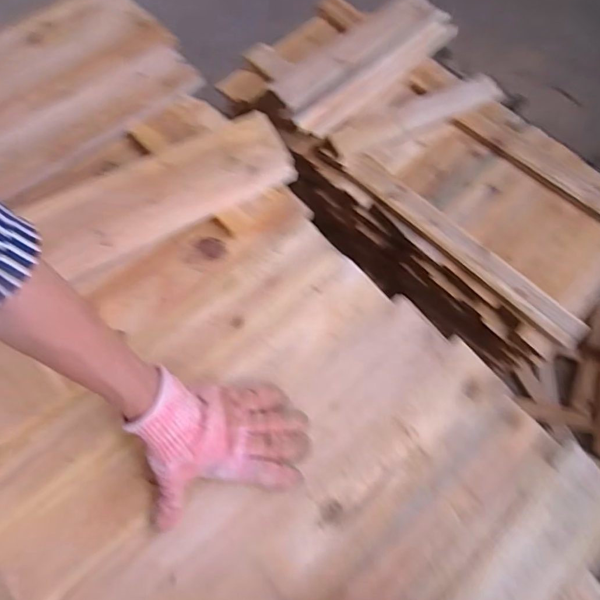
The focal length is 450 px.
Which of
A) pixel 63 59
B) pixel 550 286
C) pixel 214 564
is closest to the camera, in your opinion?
pixel 214 564

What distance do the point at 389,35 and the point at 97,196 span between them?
0.893 m

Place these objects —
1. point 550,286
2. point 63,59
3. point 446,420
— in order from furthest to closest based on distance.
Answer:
point 550,286
point 63,59
point 446,420

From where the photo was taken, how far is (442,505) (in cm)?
49.7

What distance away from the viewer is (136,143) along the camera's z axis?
59.5 centimetres

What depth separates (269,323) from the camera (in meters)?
0.542

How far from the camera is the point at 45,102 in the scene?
0.571 m

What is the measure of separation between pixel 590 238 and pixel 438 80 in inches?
20.99

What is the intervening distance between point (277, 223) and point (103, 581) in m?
0.418

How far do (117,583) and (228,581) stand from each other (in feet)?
0.341

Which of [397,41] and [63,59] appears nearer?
[63,59]

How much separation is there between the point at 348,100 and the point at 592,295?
0.705 m

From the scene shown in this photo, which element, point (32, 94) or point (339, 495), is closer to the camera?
point (339, 495)

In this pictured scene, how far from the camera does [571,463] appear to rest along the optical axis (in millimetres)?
525

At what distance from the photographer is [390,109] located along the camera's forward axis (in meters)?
1.059

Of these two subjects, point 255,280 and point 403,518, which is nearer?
point 403,518

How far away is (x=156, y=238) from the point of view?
532mm

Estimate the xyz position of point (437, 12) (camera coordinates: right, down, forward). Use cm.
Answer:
(34.6, -73.3, 108.7)

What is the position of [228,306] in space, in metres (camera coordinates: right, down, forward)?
(-0.088, 0.005, 0.545)

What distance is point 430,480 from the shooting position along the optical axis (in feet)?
1.647

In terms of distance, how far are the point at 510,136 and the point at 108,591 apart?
120.2 centimetres

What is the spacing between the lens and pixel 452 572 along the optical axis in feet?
1.584

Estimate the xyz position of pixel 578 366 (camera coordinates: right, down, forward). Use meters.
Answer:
(1.094, 0.247, 1.858)
